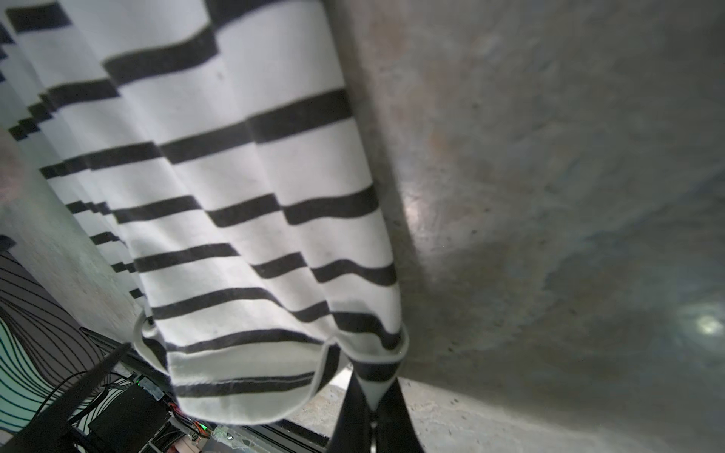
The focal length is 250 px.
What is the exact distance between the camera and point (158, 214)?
76 mm

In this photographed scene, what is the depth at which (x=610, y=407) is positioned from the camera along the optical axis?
0.063 metres

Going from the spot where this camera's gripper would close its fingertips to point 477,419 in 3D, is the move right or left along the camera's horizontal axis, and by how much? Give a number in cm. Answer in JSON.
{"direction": "right", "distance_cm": 3.8}

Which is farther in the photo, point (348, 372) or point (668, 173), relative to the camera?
point (348, 372)

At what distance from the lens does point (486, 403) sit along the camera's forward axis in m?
0.083

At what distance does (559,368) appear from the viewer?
2.52 inches

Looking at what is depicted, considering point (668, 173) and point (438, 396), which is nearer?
point (668, 173)

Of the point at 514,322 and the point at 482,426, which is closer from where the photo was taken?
the point at 514,322

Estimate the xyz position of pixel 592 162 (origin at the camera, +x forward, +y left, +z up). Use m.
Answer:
(0.042, -0.036, 0.009)

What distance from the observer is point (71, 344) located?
47.4 centimetres

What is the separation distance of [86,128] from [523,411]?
14.5 cm

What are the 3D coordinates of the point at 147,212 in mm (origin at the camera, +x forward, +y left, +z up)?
(76, 68, 3)

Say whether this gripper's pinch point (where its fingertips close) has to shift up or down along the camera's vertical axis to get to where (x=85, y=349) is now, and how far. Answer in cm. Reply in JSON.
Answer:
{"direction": "down", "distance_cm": 17.7}

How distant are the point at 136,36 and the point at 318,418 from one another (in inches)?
3.42

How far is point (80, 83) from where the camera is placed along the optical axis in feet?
0.201

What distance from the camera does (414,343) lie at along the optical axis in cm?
8.3

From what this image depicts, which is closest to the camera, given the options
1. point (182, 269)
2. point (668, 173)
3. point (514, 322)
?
point (668, 173)

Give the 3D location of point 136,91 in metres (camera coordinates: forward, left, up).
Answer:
(0.053, 0.049, 0.026)

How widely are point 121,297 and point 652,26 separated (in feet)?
1.107

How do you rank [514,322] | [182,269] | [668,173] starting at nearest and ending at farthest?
1. [668,173]
2. [514,322]
3. [182,269]

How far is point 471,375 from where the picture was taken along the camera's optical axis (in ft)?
0.261

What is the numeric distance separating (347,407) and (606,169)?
0.074 metres

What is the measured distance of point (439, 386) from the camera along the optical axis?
8.9 cm

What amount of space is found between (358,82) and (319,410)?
74 millimetres

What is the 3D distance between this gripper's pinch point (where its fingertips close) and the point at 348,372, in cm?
1.1

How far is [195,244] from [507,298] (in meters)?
0.090

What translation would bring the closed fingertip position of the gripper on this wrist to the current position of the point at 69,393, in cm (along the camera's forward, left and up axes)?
(3.0, 14.7, -2.7)
